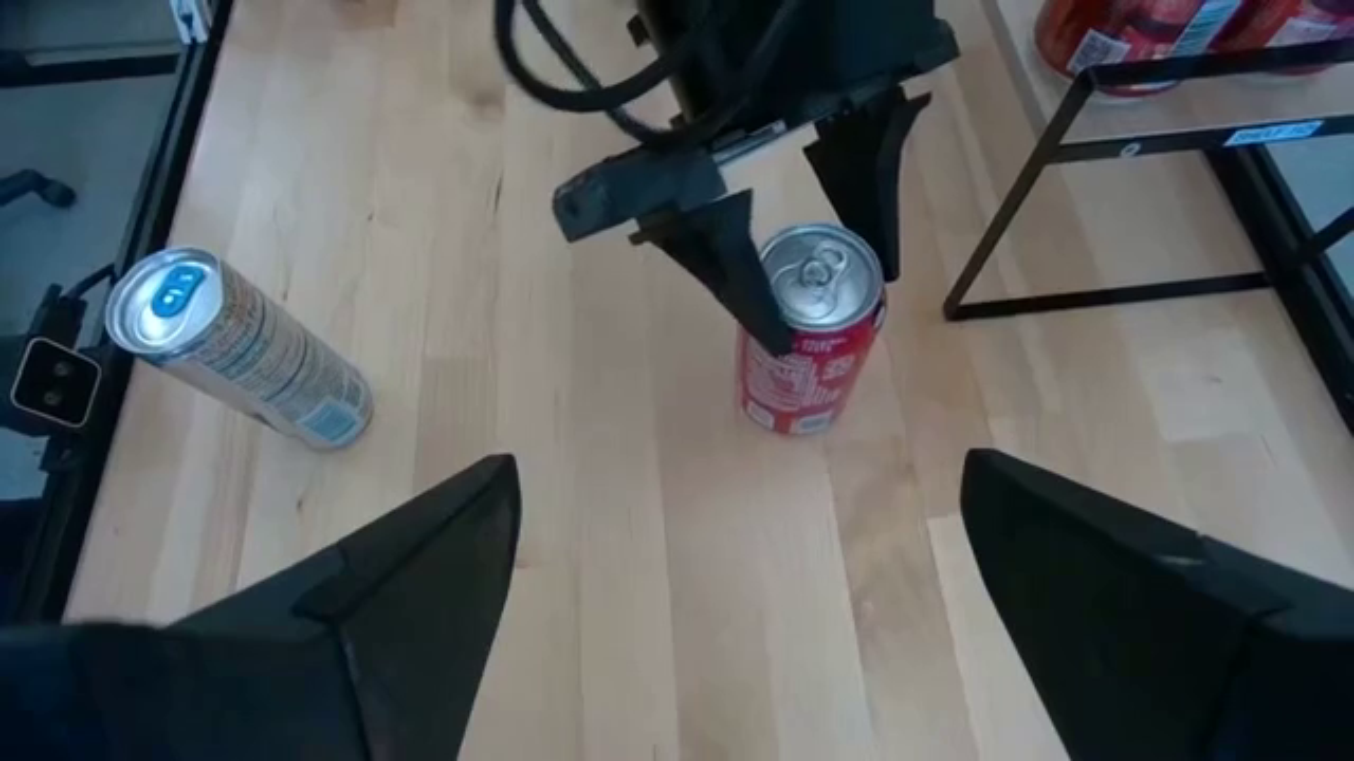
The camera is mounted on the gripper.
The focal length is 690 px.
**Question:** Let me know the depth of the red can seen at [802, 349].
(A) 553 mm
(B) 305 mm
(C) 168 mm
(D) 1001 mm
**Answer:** B

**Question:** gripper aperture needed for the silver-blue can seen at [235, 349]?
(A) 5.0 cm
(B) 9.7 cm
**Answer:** A

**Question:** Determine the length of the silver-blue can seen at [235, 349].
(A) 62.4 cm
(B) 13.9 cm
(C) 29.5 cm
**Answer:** B

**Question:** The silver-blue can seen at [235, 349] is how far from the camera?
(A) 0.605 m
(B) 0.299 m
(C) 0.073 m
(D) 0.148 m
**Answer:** B

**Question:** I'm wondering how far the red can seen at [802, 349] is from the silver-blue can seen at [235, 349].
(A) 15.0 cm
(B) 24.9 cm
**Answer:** B

